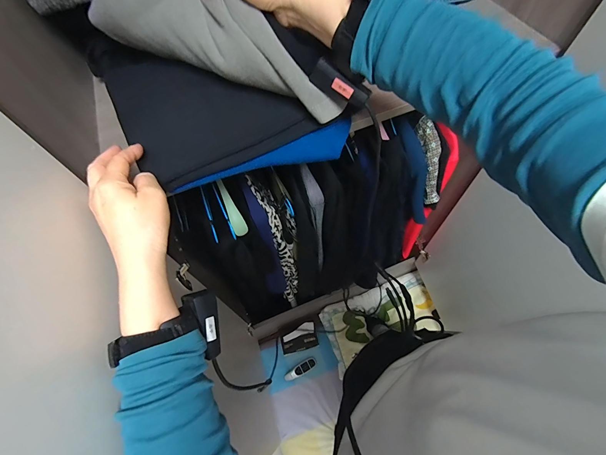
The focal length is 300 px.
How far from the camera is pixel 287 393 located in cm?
117.3

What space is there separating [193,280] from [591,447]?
56.1 cm

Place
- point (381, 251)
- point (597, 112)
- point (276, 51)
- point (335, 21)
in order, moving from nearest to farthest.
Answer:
point (597, 112) → point (335, 21) → point (276, 51) → point (381, 251)

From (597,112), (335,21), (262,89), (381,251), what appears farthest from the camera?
(381,251)

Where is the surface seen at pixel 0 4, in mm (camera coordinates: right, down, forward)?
(-335, -247, 332)

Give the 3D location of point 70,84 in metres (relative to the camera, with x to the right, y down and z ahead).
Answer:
(-0.327, -0.202, 0.420)

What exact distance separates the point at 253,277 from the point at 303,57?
65.1cm

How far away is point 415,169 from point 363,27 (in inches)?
20.78

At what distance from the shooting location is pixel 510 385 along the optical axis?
21.0 cm

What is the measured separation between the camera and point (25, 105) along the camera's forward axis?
0.306 meters

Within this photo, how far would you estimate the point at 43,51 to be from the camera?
15.04 inches

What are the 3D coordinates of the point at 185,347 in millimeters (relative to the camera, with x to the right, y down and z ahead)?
(-103, 105, 264)

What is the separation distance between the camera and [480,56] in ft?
0.749

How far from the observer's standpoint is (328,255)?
0.879 m

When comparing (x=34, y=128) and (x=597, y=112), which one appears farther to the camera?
(x=34, y=128)

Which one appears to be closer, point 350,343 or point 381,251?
point 381,251

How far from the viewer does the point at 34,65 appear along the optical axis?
13.82 inches

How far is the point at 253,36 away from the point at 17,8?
0.300 m

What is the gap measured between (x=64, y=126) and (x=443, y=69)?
0.424 m

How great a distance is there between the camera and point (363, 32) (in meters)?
0.267

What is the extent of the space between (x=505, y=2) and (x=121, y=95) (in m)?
0.655

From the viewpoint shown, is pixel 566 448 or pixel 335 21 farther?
pixel 335 21

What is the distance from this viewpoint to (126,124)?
1.249 ft
